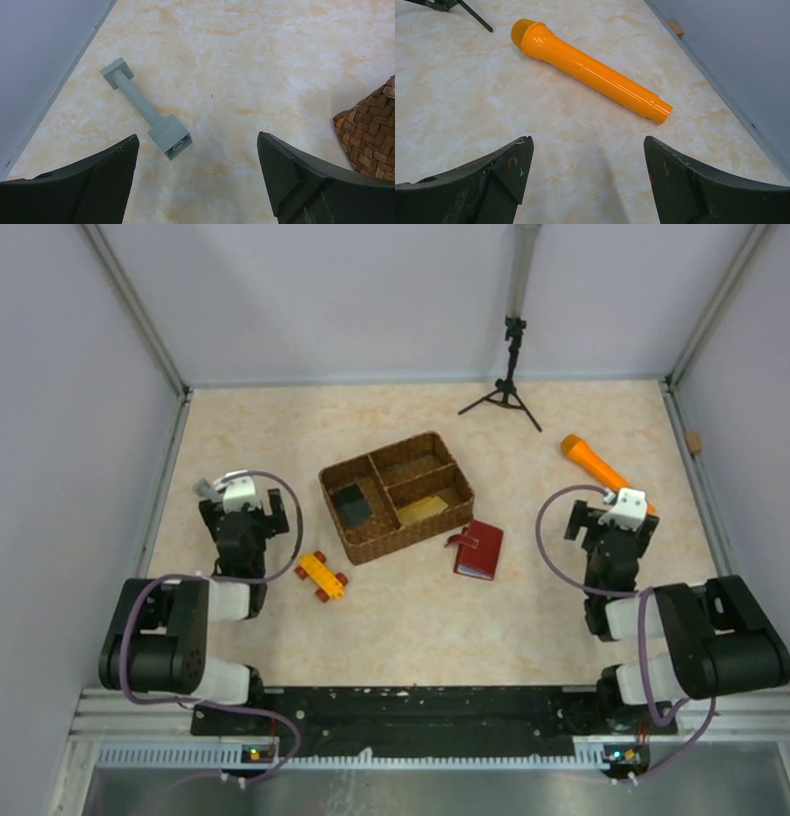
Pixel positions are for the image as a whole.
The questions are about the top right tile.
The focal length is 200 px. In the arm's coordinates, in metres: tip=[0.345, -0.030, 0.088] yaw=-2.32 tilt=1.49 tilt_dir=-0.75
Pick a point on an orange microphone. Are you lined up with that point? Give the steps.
Orange microphone: at (590, 70)
Where the gripper would land if lowered vertically: (584, 175)
Error right in the picture ≈ 0.004 m
Error up in the picture ≈ 0.118 m
Picture right, in the arm's axes = (cos(yaw), sin(yaw)) = (cos(-2.32), sin(-2.32)) = (-0.681, -0.732)
Picture up, in the arm's axes = (-sin(yaw), cos(yaw)) = (0.732, -0.681)
Move = error right * picture right + error up * picture up = 0.004 * (-0.681, -0.732) + 0.118 * (0.732, -0.681) = (0.084, -0.083) m
Goal = tip + move = (0.345, -0.030) + (0.084, -0.083) = (0.429, -0.113) m
Distance to move = sqrt(0.084^2 + (-0.083)^2) = 0.118 m
Lined up (within 0.02 m)? 0.118 >= 0.02, so no
